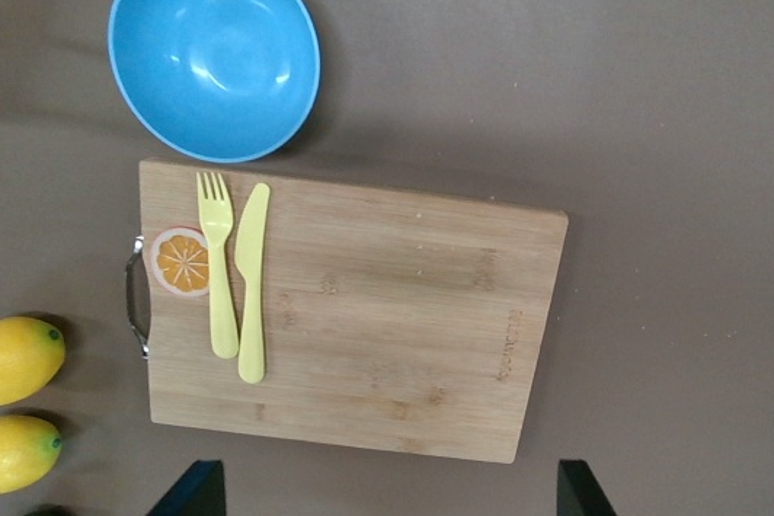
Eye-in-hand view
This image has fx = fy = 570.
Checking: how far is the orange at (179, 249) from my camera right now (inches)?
17.3 inches

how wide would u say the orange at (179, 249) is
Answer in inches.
1.8 inches

